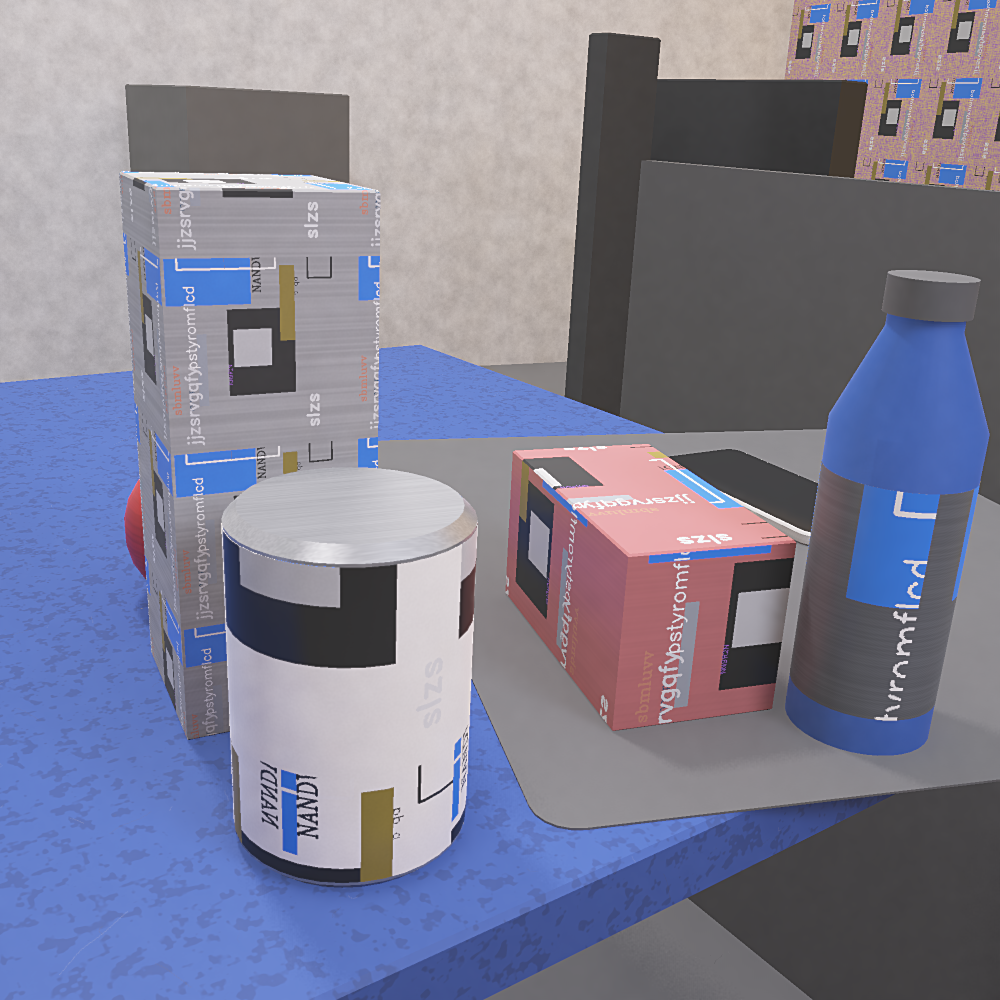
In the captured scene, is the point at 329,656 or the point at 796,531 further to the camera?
the point at 796,531

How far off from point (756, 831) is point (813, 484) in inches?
13.61

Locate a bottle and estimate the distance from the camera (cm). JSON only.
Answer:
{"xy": [891, 525], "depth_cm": 37.6}

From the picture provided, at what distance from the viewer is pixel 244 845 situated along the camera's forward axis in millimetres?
332

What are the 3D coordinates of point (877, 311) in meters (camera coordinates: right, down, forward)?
(0.338, -0.169, 0.977)

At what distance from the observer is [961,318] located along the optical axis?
1.195 ft

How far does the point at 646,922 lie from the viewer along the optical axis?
1279 mm

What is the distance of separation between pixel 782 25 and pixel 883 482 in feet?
13.881

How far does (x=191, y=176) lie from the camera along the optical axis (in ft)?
1.255

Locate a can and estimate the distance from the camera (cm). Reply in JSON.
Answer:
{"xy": [349, 671], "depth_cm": 29.5}

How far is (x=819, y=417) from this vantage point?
3.437ft

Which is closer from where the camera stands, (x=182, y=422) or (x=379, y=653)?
(x=379, y=653)

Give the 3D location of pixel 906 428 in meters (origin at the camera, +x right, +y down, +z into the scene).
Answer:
(0.137, -0.024, 0.366)

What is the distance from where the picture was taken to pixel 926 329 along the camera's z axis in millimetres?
367

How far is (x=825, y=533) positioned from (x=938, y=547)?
0.126ft

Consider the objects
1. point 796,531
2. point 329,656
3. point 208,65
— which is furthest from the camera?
point 208,65

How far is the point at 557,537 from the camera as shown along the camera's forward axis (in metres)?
0.454

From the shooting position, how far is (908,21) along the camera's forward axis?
3580 millimetres

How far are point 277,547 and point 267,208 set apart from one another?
0.396 ft
